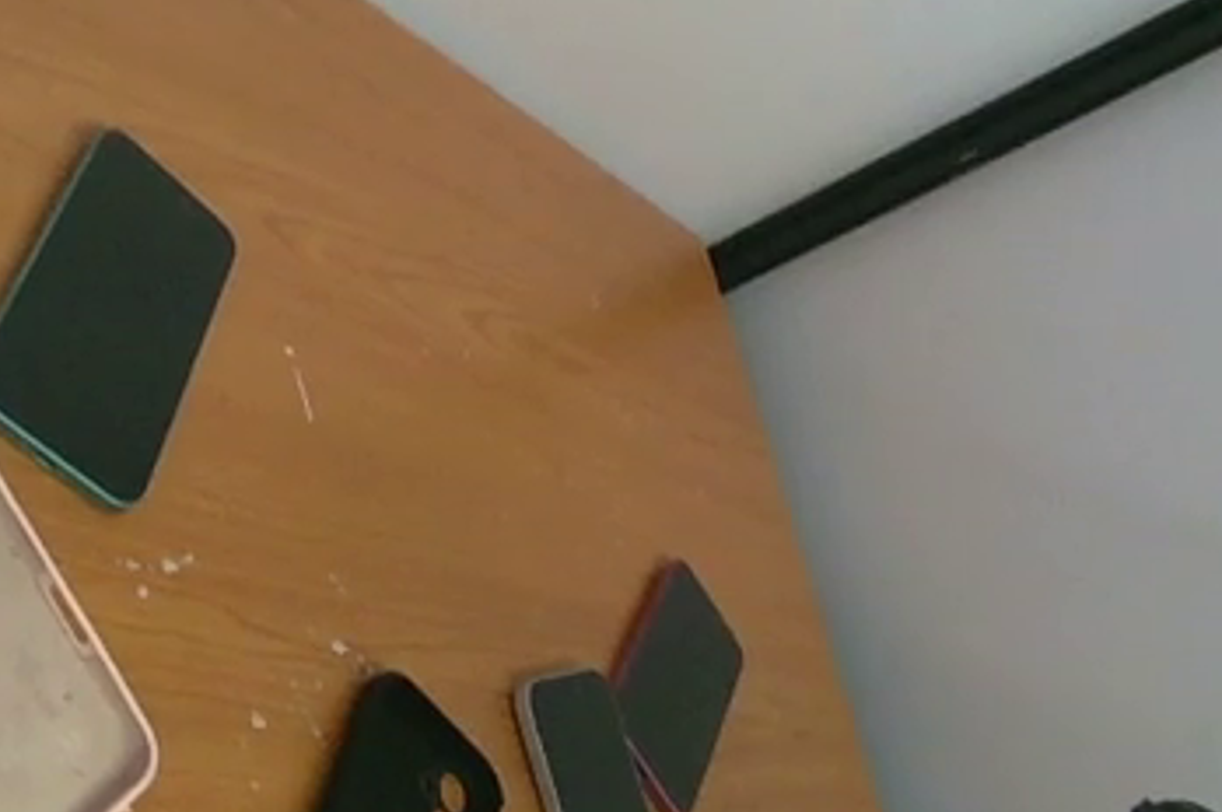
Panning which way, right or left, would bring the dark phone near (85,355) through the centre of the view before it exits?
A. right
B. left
B

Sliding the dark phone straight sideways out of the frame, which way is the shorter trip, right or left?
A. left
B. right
A

